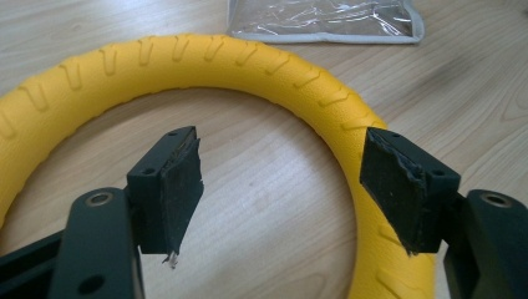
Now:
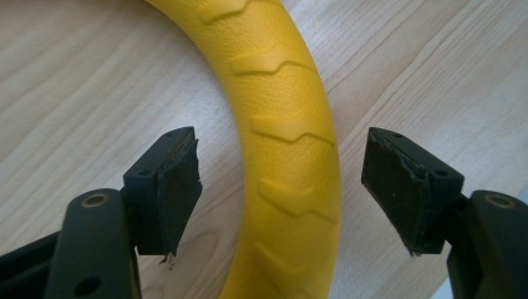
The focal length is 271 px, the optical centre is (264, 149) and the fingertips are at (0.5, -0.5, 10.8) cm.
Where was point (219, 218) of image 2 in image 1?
[326, 264]
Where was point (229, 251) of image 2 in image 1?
[334, 292]
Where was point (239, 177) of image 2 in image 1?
[348, 232]
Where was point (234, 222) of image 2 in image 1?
[340, 268]
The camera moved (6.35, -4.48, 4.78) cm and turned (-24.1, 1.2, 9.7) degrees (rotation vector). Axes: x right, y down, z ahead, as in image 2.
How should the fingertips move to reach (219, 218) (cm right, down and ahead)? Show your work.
Match in image 1: (326, 264)
Lens distortion: small
Without the rotation = (326, 264) rotated by (24.1, -1.2, -9.7) degrees = (324, 134)
Parallax in x = 324 - 219 = 105 px
Pixels from centre = 324 - 264 = 60 px
Depth = (focal length · move right - pixels from centre · move ahead) / parallax = (271 · 6.35 - 60 · 4.78) / 105 = (1720.85 - 286.8) / 105 = 1434.05 / 105 = 13.7 cm
Right of the camera = (x - centre x) · depth / focal length = (219 - 264) · 13.7 / 271 = -2.3 cm
Down from the camera = (y - centre y) · depth / focal length = (218 - 149) · 13.7 / 271 = 3.5 cm
From the fingertips = (right, down, depth) - fingertips = (-2.3, 3.5, 13.7) - (0.5, -0.5, 10.8) = (-2.8, 4.0, 2.9) cm
If I closed now, would that point be between the fingertips? no
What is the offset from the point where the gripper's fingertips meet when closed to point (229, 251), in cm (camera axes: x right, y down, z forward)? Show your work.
Match in image 1: (334, 292)
Lens distortion: small
Without the rotation = (334, 292) rotated by (24.1, -1.2, -9.7) degrees = (332, 155)
Parallax in x = 332 - 229 = 103 px
Pixels from centre = 332 - 264 = 68 px
Depth = (focal length · move right - pixels from centre · move ahead) / parallax = (271 · 6.35 - 68 · 4.78) / 103 = (1720.85 - 325.04) / 103 = 1395.81 / 103 = 13.6 cm
Right of the camera = (x - centre x) · depth / focal length = (229 - 264) · 13.6 / 271 = -1.8 cm
Down from the camera = (y - centre y) · depth / focal length = (251 - 149) · 13.6 / 271 = 5.1 cm
From the fingertips = (right, down, depth) - fingertips = (-1.8, 5.1, 13.6) - (0.5, -0.5, 10.8) = (-2.3, 5.6, 2.8) cm
If I closed now, would that point be between the fingertips? no
